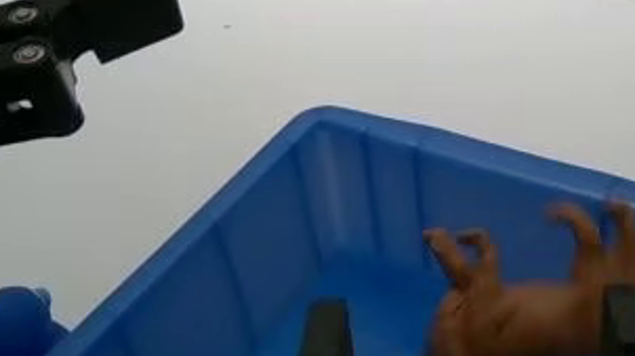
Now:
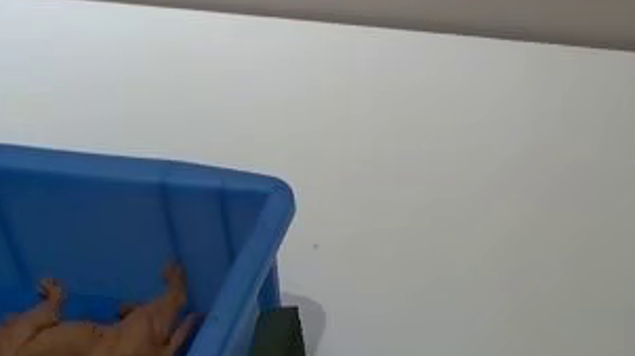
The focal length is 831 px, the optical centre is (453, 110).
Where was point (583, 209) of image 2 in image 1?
out of view
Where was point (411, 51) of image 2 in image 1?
out of view
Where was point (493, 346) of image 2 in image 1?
out of view
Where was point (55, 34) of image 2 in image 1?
out of view
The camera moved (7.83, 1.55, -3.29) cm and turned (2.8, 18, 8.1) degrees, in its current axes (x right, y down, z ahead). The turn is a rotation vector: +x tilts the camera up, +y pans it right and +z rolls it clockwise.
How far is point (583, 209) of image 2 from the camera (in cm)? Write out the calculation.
Same point in image 1: out of view, so can't triangulate
Depth by eye ≈ 41.6 cm
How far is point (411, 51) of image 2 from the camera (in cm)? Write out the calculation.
Same point in image 1: out of view, so can't triangulate
Depth by eye ≈ 53.2 cm
